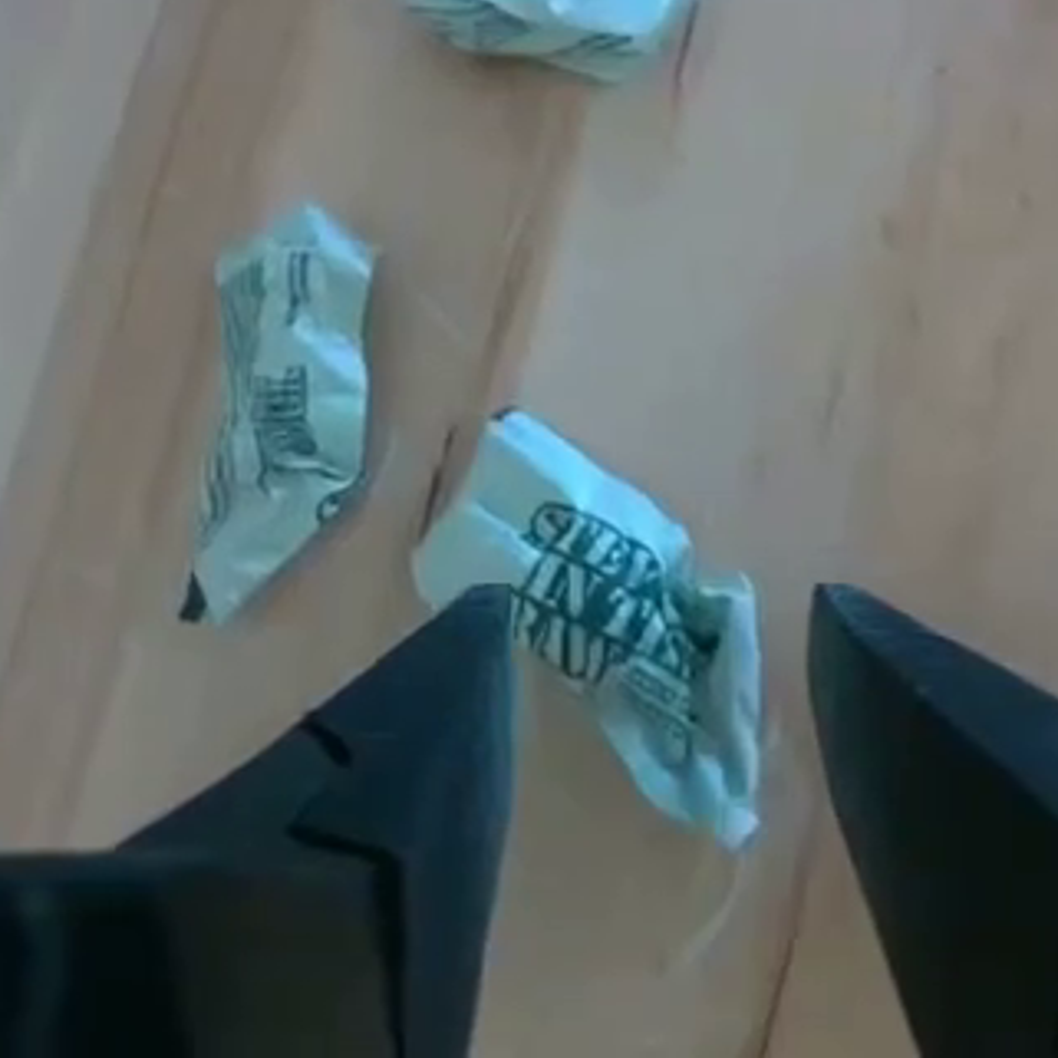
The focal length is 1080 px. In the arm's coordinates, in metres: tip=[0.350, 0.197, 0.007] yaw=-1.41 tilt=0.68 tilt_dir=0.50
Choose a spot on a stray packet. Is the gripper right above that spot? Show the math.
Stray packet: pixel (644, 627)
Spot straight below the gripper: (693, 648)
Gap right in the picture ≈ -0.005 m
Gap up in the picture ≈ 0.003 m
Picture right, in the arm's axes = (cos(yaw), sin(yaw)) = (cos(-1.41), sin(-1.41)) = (0.160, -0.987)
Picture up, in the arm's axes = (-sin(yaw), cos(yaw)) = (0.987, 0.160)
Move = gap right · picture right + gap up · picture up = -0.005 · (0.160, -0.987) + 0.003 · (0.987, 0.160) = (0.002, 0.005) m
Target = tip + move = (0.350, 0.197) + (0.002, 0.005) = (0.352, 0.202) m
Length of the move = √(0.002² + 0.005²) = 0.005 m
Lined up (within 0.02 m)? 0.005 < 0.02, so yes
